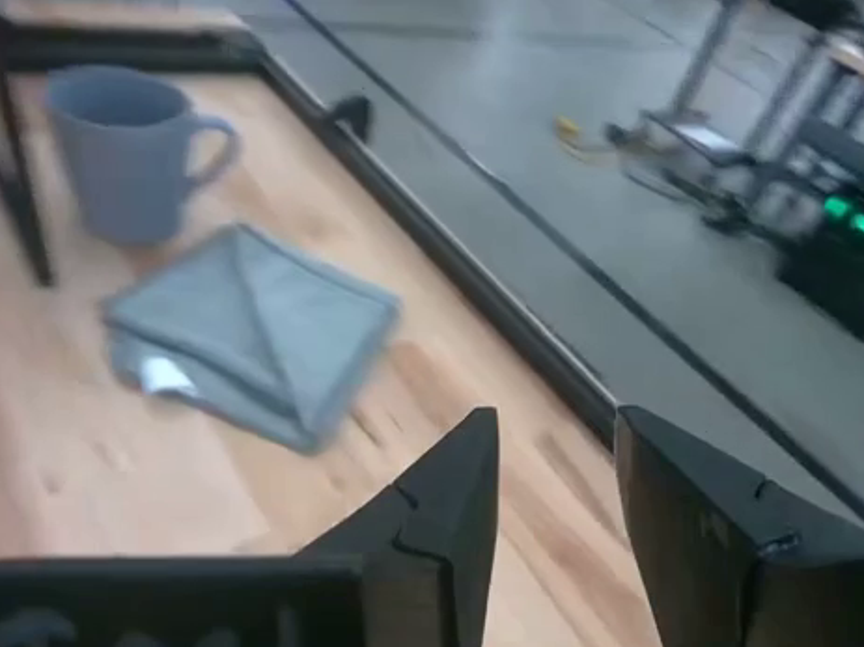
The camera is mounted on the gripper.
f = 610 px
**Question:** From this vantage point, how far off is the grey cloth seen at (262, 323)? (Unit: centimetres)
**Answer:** Roughly 41 cm

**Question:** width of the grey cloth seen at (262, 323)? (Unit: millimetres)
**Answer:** Roughly 168 mm

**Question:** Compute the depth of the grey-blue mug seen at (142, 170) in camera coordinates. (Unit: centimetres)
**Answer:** Roughly 41 cm

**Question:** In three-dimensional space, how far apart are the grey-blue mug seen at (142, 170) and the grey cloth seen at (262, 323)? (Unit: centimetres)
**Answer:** Roughly 13 cm

